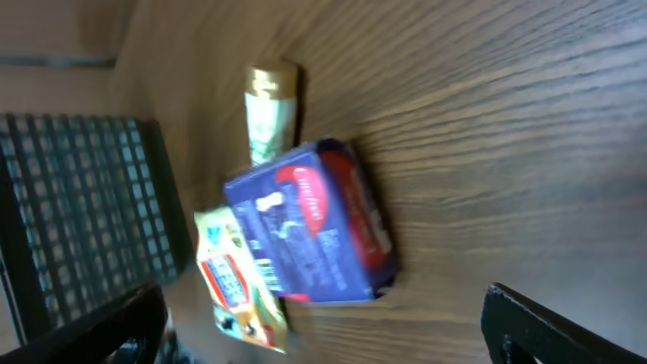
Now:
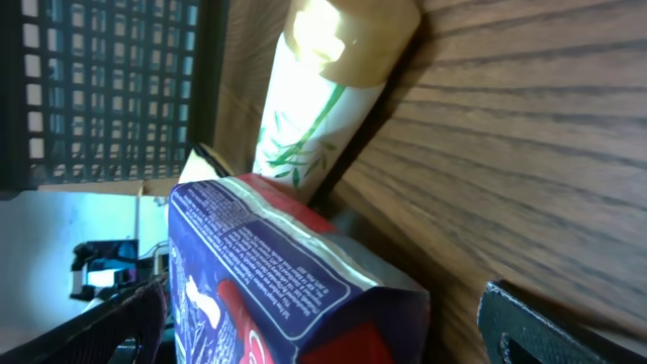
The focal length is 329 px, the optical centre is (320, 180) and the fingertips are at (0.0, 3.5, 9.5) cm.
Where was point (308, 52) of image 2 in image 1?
[261, 91]
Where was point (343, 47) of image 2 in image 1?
[274, 84]
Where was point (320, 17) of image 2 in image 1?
[261, 77]
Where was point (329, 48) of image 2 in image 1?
[269, 86]
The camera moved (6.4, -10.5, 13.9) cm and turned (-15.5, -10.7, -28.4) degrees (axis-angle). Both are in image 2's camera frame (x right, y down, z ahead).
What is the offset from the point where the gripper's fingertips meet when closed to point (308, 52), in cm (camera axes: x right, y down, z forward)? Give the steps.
Match in image 1: (261, 91)
Lens distortion: small
Corrected for the turn = (261, 91) rotated by (15.5, 10.7, 28.4) degrees = (396, -16)
Parallax in x = 396 - 308 = 88 px
Pixels from centre = 396 - 320 = 76 px
Depth = (focal length * move right - pixels from centre * move ahead) / parallax = (329 * 6.4 - 76 * 13.9) / 88 = (2105.6 - 1056.4) / 88 = 1049.2 / 88 = 11.9 cm
Right of the camera = (x - centre x) * depth / focal length = (308 - 320) * 11.9 / 329 = -0.4 cm
Down from the camera = (y - centre y) * depth / focal length = (52 - 180) * 11.9 / 329 = -4.6 cm
From the fingertips = (right, down, depth) - fingertips = (-0.4, -4.6, 11.9) - (0.0, 3.5, 9.5) = (-0.4, -8.1, 2.4) cm
Between the fingers? no
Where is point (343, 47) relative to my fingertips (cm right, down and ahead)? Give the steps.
Match in image 1: (274, 84)
Lens distortion: small
Corrected for the turn = (274, 84) rotated by (15.5, 10.7, 28.4) degrees = (414, -17)
Parallax in x = 414 - 343 = 71 px
Pixels from centre = 414 - 320 = 94 px
Depth = (focal length * move right - pixels from centre * move ahead) / parallax = (329 * 6.4 - 94 * 13.9) / 71 = (2105.6 - 1306.6) / 71 = 799 / 71 = 11.3 cm
Right of the camera = (x - centre x) * depth / focal length = (343 - 320) * 11.3 / 329 = 0.8 cm
Down from the camera = (y - centre y) * depth / focal length = (47 - 180) * 11.3 / 329 = -4.6 cm
From the fingertips = (right, down, depth) - fingertips = (0.8, -4.6, 11.3) - (0.0, 3.5, 9.5) = (0.8, -8.1, 1.8) cm
Between the fingers? no
